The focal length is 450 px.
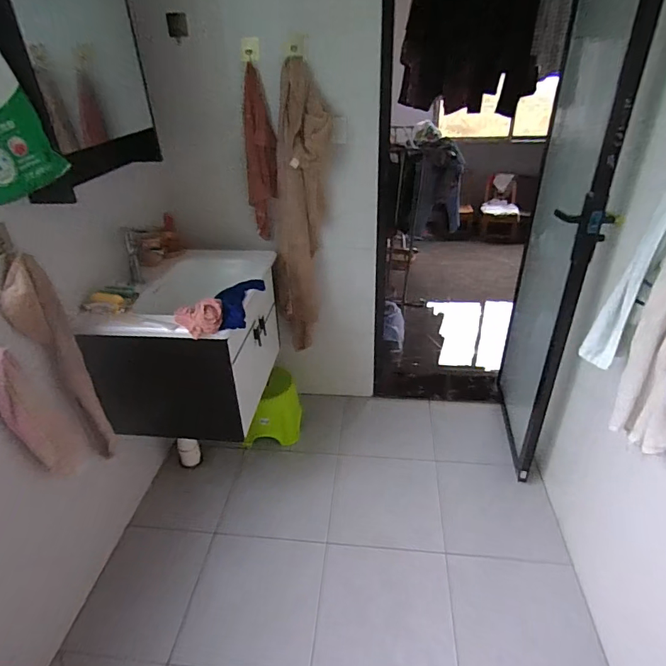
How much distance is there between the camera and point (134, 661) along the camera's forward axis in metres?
1.257

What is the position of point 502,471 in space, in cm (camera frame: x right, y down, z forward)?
(65.2, 53.1, 171.4)

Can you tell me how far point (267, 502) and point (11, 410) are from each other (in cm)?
90.4

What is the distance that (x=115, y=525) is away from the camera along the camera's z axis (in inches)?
60.39

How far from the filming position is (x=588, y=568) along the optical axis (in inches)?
50.60

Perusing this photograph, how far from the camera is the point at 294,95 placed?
139.8 centimetres

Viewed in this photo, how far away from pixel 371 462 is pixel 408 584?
509 millimetres

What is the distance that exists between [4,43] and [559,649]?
1964mm

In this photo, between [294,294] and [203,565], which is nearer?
[203,565]

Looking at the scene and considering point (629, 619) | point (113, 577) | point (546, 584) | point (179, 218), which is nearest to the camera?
point (629, 619)

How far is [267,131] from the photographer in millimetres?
1514

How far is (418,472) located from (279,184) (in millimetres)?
1202

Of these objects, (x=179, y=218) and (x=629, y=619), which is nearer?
(x=629, y=619)

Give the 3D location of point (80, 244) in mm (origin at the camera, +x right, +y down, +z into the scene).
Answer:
(-856, -299, 1510)

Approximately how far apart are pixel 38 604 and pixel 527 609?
1.362 m

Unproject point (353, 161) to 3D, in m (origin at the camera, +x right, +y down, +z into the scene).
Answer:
(0.073, -0.616, 1.602)

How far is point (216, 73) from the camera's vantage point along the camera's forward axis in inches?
59.20

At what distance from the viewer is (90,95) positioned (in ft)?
5.155

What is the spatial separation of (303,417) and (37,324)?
1152 mm

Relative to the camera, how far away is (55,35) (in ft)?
4.579

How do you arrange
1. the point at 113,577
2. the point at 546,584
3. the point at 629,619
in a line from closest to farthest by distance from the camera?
the point at 629,619
the point at 546,584
the point at 113,577

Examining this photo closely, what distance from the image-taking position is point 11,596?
1.136m
